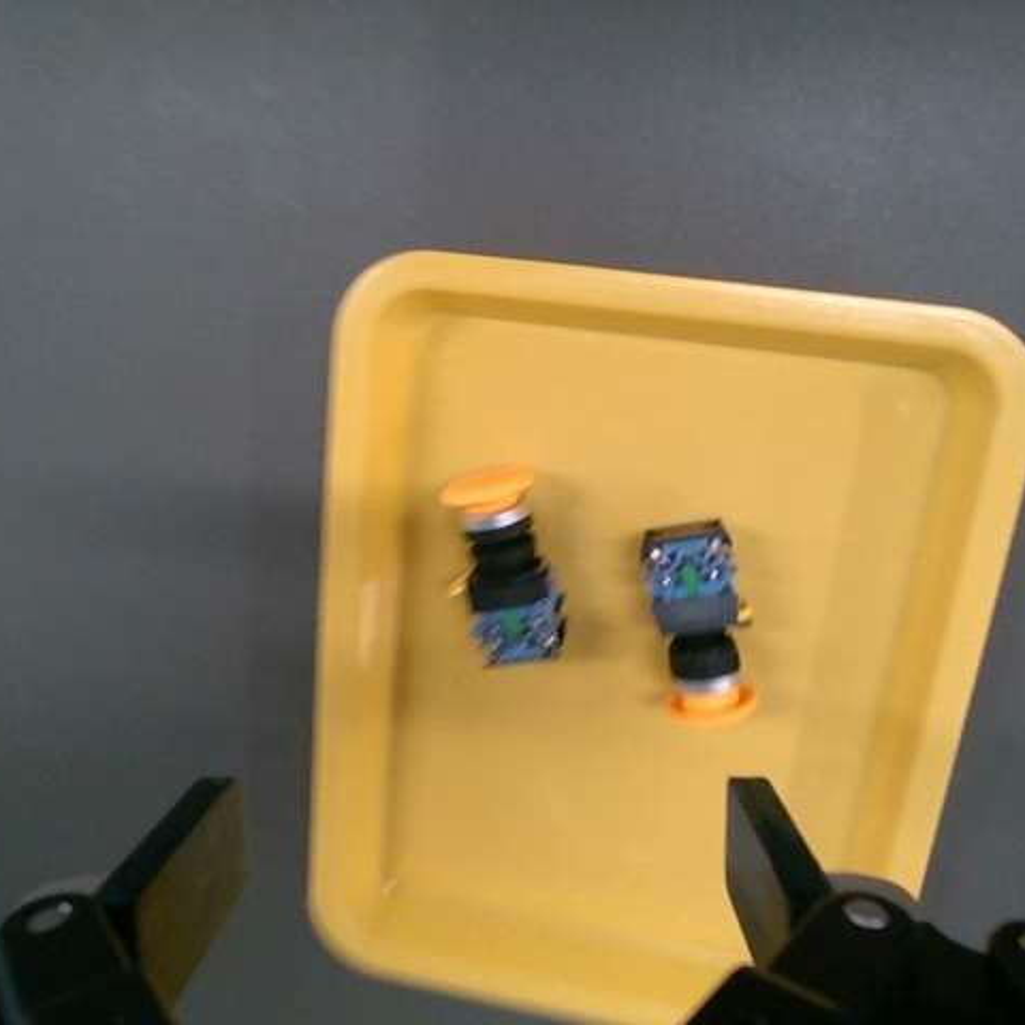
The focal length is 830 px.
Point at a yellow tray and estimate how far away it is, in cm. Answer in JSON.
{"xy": [519, 821], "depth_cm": 39.6}
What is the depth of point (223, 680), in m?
0.410
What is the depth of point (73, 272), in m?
0.378
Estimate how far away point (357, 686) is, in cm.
37.2
